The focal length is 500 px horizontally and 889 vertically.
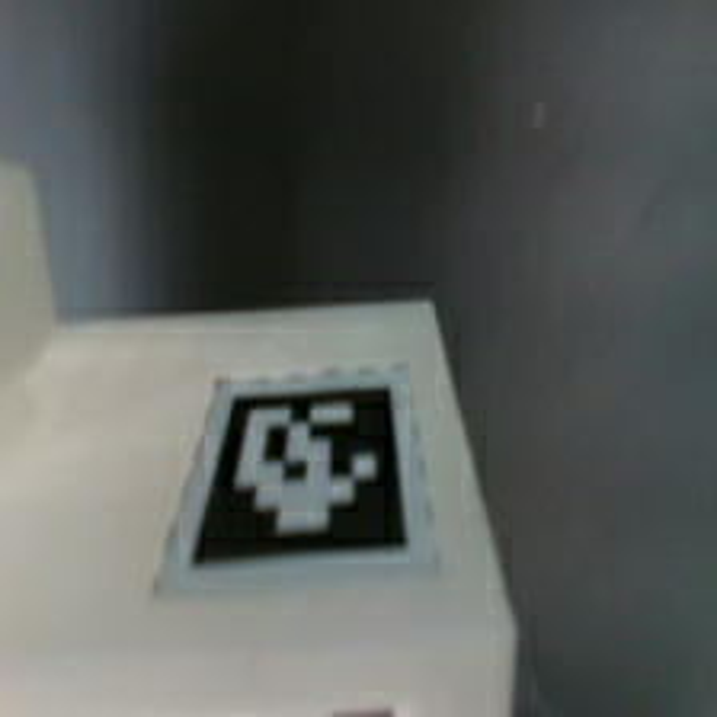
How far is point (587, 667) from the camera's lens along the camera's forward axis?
16.8cm

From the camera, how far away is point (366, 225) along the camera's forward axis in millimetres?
129

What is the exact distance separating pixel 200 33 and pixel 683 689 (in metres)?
0.189

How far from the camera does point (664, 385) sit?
14.5cm

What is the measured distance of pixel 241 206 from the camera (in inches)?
4.96

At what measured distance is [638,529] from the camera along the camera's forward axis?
0.156m

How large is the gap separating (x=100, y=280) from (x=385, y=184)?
73 millimetres

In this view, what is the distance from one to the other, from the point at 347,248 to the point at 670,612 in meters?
0.126

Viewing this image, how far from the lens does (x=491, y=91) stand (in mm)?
123

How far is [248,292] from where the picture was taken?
131 mm

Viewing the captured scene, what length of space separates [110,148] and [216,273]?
0.029m

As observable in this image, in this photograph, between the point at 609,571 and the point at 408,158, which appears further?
the point at 609,571

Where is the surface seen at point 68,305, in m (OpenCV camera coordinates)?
(-0.075, -0.007, 0.129)

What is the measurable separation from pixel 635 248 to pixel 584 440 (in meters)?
0.033

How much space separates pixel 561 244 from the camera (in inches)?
5.24

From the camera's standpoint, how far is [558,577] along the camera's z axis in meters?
0.159

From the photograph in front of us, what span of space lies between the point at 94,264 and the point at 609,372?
138 millimetres

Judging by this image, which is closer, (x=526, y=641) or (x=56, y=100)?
(x=56, y=100)

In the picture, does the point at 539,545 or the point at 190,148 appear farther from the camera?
the point at 539,545

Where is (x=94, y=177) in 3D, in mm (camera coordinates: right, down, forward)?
(-65, -24, 122)

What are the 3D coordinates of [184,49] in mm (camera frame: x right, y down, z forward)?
(-41, -39, 117)
